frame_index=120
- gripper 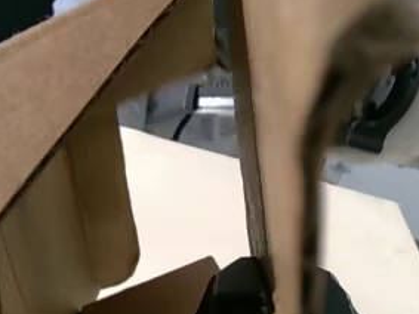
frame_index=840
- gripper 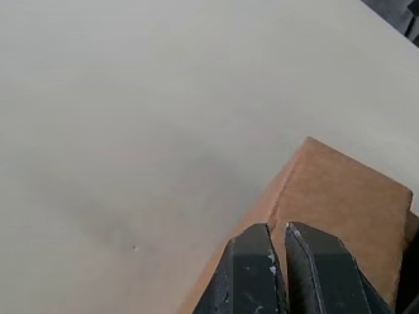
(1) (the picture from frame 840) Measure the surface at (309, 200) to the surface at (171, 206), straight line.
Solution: About 7.0 cm.
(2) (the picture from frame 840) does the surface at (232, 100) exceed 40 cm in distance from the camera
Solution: No.
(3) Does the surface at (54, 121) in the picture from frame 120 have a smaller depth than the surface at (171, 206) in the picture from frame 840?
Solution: Yes.
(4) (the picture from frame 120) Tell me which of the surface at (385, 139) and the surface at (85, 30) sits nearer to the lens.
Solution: The surface at (85, 30).
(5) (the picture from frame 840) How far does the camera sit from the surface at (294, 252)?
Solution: About 8.2 cm.
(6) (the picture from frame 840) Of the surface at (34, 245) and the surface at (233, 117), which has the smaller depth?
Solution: The surface at (34, 245).
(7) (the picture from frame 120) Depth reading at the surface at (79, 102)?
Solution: About 5.8 cm.
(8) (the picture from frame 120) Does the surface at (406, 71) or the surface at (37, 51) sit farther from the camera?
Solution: The surface at (406, 71).
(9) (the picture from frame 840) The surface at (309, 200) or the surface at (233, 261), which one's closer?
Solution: The surface at (233, 261).
